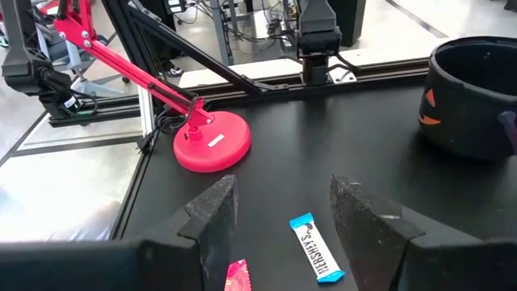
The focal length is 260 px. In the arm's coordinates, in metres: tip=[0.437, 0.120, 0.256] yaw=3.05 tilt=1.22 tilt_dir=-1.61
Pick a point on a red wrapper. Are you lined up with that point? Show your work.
Red wrapper: pixel (237, 276)
Where the gripper would land if it went straight down: below the picture
Error right in the picture ≈ -0.070 m
Error up in the picture ≈ 0.067 m
Picture right, in the arm's axes = (cos(yaw), sin(yaw)) = (cos(3.05), sin(3.05)) = (-0.996, 0.091)
Picture up, in the arm's axes = (-sin(yaw), cos(yaw)) = (-0.091, -0.996)
Move = error right × picture right + error up × picture up = -0.070 × (-0.996, 0.091) + 0.067 × (-0.091, -0.996) = (0.064, -0.073) m
Target = tip + move = (0.437, 0.120) + (0.064, -0.073) = (0.501, 0.047) m
Distance to move = √(0.064² + (-0.073)²) = 0.097 m
Lined up (within 0.02 m)? 0.097 ≥ 0.02, so no
